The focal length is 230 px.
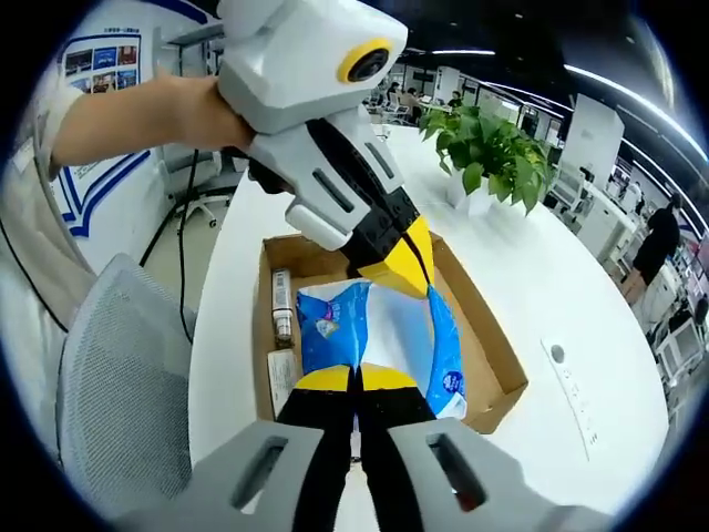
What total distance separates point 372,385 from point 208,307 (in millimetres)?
343

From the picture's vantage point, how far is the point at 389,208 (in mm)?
126

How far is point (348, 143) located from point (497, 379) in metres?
0.34

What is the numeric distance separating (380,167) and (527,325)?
1.329ft

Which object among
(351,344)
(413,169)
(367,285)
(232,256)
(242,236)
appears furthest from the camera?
(413,169)

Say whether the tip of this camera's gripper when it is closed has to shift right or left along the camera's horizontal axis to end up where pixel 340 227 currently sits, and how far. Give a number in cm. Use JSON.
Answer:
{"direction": "left", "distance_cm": 1.8}

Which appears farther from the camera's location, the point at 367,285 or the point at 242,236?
the point at 242,236

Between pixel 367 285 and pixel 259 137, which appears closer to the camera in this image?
pixel 259 137

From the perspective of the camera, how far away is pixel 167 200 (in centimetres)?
166.4

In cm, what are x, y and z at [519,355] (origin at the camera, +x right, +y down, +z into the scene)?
(26.9, 15.3, 29.2)

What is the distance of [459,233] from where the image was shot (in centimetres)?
52.0

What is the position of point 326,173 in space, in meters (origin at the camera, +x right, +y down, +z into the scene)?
(-0.014, -0.042, 0.104)

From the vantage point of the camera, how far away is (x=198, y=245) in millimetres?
1535

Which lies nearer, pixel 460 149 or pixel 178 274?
pixel 460 149

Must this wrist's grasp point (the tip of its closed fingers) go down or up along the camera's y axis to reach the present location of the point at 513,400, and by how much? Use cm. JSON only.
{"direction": "down", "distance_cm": 10.0}

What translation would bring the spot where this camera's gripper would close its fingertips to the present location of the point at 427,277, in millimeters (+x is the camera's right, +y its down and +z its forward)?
(34, -45, 14)

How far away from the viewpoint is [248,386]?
0.805 ft

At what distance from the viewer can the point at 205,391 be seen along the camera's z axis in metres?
0.23

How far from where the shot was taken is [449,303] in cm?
34.9

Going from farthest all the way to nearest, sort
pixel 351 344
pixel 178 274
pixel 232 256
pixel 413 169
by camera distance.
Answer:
1. pixel 178 274
2. pixel 413 169
3. pixel 232 256
4. pixel 351 344

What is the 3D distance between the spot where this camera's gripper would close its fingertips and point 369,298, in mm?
36

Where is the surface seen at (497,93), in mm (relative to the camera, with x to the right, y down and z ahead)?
(3534, -4175, 3831)

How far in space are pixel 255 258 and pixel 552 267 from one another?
28.13 inches

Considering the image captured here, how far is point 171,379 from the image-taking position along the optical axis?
22.8 cm

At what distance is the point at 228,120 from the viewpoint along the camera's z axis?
3.37 inches

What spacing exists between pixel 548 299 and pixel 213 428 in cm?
64.2

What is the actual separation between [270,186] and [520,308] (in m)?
0.46
